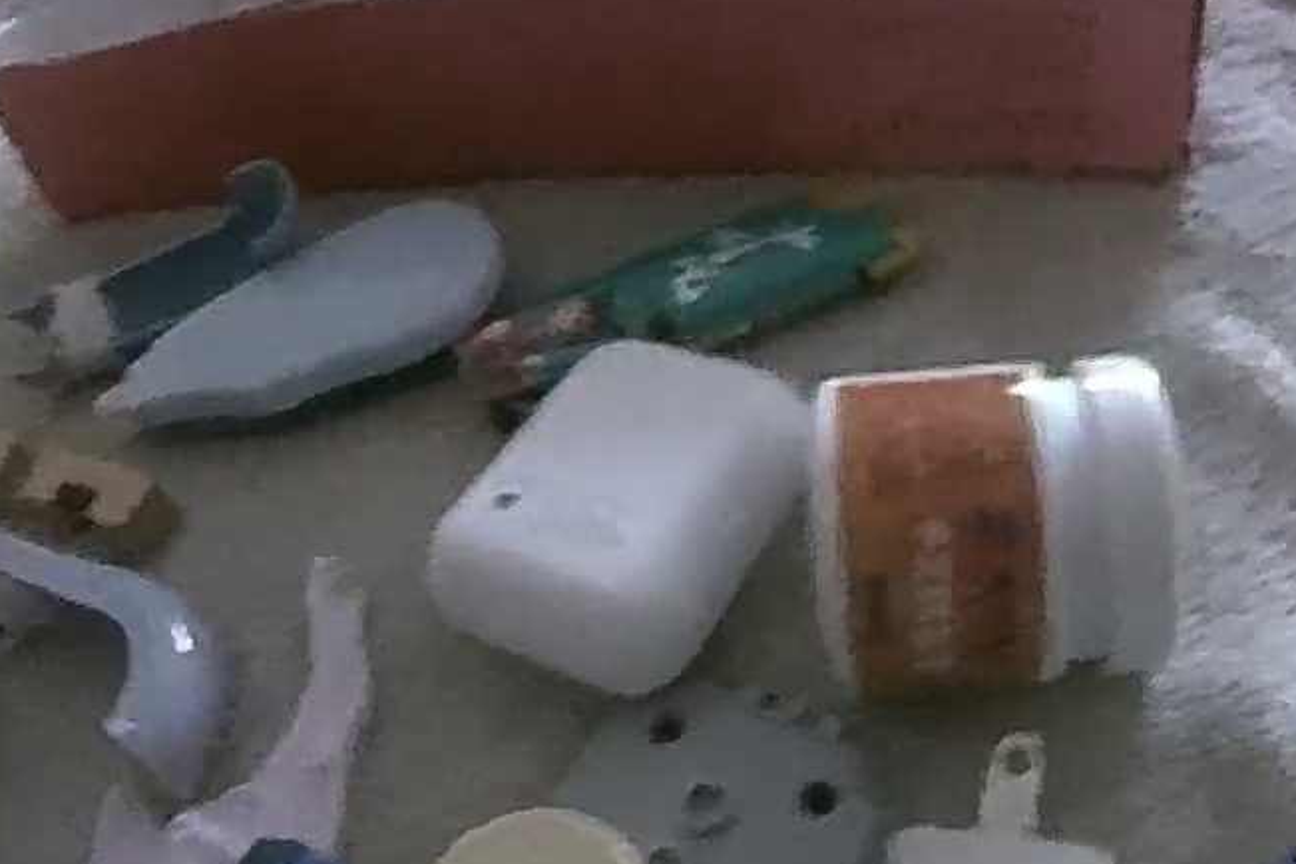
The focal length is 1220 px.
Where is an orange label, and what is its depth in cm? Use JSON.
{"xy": [944, 572], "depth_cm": 13.7}
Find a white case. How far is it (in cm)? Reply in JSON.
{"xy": [602, 546], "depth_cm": 15.8}
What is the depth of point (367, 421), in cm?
20.8
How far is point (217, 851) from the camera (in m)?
0.16
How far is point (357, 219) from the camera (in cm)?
24.3
